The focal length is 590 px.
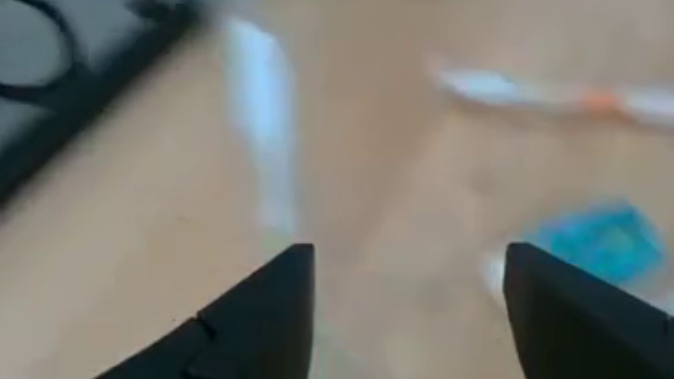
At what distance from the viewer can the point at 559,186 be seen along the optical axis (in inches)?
12.44

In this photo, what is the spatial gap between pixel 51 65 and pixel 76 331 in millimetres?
1316

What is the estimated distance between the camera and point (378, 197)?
0.995 ft

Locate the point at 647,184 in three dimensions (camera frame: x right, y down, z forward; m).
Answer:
(0.174, -0.003, 0.322)

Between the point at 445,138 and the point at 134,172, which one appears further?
the point at 445,138

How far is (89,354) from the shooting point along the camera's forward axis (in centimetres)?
25.0

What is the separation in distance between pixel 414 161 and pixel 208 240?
0.116m

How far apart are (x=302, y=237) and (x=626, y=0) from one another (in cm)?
30.3

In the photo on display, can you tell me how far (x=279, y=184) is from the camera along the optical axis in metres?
0.302

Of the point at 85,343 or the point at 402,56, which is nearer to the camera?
the point at 85,343

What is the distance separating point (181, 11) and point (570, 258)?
10.11 inches

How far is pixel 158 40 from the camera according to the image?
13.19 inches

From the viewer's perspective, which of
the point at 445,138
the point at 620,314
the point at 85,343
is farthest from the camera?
the point at 445,138

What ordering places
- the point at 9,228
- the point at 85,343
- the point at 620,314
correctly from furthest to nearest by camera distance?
the point at 9,228 > the point at 85,343 > the point at 620,314

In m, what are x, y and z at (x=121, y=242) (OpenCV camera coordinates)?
(-0.100, 0.025, 0.279)

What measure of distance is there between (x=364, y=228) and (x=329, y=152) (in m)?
0.049

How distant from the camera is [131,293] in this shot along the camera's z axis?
0.265 meters

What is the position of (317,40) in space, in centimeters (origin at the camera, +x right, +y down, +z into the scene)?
(-1.2, -9.3, 36.1)

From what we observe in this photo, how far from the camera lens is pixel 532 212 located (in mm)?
306

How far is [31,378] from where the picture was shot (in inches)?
9.57

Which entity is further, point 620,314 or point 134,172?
point 134,172

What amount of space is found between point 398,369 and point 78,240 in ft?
0.517

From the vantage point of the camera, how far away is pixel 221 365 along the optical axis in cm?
6.4
